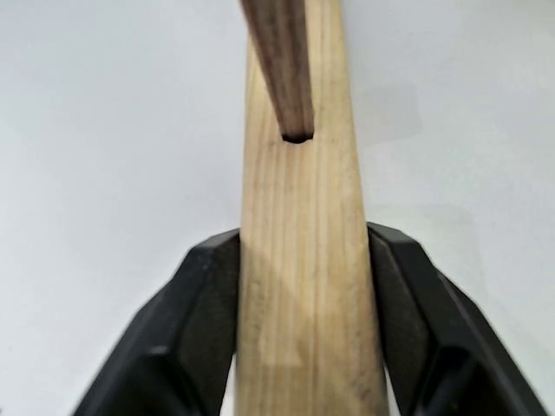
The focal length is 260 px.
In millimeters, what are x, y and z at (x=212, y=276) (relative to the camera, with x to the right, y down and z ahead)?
(-20, 14, 66)

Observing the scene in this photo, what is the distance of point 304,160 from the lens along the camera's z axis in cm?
8.7

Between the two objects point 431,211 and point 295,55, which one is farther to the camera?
point 431,211

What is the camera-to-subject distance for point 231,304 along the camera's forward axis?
0.244ft

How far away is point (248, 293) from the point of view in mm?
78

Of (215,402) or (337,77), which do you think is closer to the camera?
(215,402)

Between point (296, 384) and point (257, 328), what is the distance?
17 mm

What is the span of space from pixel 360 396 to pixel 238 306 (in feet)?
0.131

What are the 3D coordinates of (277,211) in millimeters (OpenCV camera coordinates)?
(-5, -3, 84)

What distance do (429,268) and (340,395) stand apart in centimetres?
4.0

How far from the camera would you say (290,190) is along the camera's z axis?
0.279ft

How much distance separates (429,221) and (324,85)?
2.56 inches

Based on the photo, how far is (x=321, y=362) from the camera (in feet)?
0.229

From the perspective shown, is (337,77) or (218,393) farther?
(337,77)

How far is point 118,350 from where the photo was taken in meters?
0.058

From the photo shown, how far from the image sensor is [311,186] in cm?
8.5

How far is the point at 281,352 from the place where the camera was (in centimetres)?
7.2

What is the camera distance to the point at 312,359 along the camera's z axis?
70 millimetres

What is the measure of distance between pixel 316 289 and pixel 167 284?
39 millimetres

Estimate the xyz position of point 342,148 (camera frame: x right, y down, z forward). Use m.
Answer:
(0.017, -0.024, 0.088)
